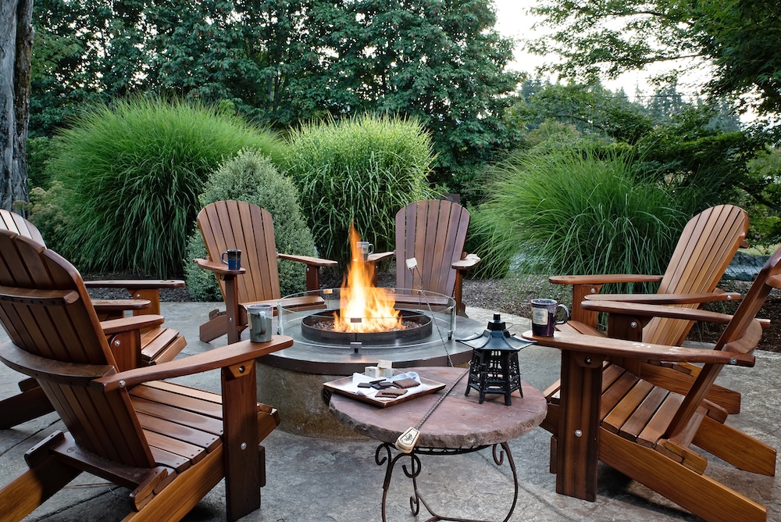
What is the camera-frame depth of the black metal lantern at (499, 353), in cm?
171.1
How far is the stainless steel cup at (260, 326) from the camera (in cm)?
178.0
